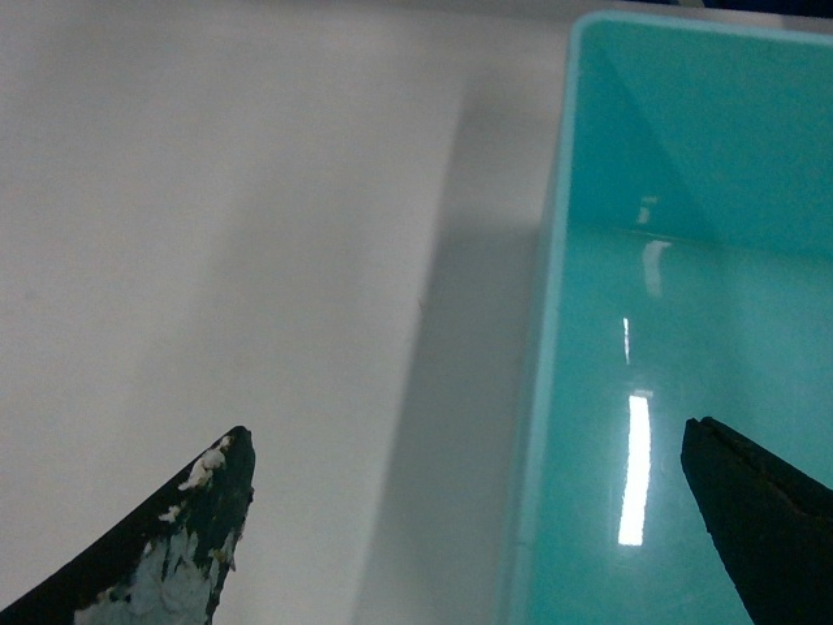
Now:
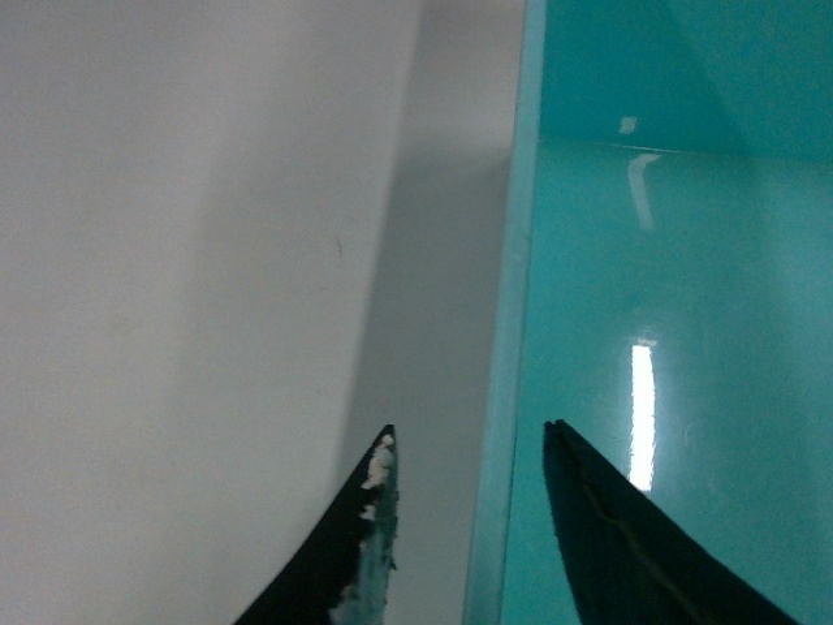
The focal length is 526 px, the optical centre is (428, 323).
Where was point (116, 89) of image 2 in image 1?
[219, 171]
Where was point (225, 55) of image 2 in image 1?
[308, 146]
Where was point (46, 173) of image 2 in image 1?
[163, 239]
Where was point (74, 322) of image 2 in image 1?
[190, 363]
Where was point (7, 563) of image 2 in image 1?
hidden
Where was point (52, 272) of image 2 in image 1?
[171, 321]
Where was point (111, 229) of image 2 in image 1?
[218, 287]
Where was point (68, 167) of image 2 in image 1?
[181, 234]
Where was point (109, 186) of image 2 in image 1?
[216, 252]
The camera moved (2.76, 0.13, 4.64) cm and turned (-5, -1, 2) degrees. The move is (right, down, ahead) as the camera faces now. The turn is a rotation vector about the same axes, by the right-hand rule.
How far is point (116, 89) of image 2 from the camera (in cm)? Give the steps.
Same point in image 1: (219, 171)
Lens distortion: small
With the camera's turn undone = (219, 171) rotated by (5, 1, -2) degrees = (218, 129)
Shift in x = 218 − 116 = 102 px
Pixels from centre = 218 − 428 = -210 px
Depth = (focal length × move right − pixels from centre × move ahead) / shift = (526 × 2.76 − (-210) × 4.64) / 102 = (1451.76 − (-974.4)) / 102 = 2426.16 / 102 = 23.8 cm
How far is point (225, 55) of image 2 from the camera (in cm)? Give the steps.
Same point in image 1: (308, 146)
Lens distortion: small
With the camera's turn undone = (308, 146) rotated by (5, 1, -2) degrees = (307, 98)
Shift in x = 307 − 225 = 82 px
Pixels from centre = 307 − 428 = -121 px
Depth = (focal length × move right − pixels from centre × move ahead) / shift = (526 × 2.76 − (-121) × 4.64) / 82 = (1451.76 − (-561.44)) / 82 = 2013.2 / 82 = 24.6 cm
